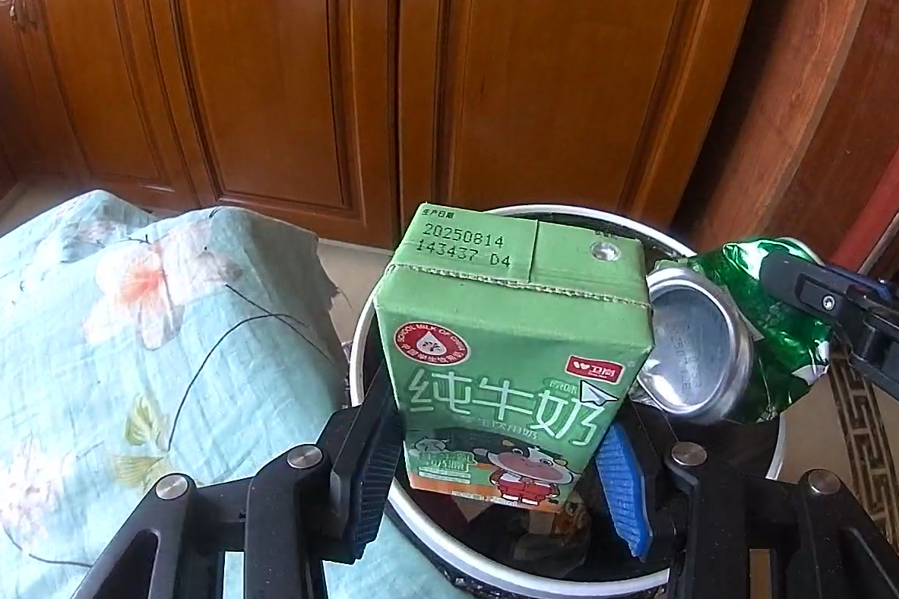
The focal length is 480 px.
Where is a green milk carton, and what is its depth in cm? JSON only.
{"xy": [517, 336], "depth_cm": 7.9}
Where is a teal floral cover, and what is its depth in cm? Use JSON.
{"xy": [107, 350], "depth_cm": 19.4}
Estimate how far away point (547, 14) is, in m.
0.541
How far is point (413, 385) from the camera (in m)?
0.093
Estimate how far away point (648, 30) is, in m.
0.535
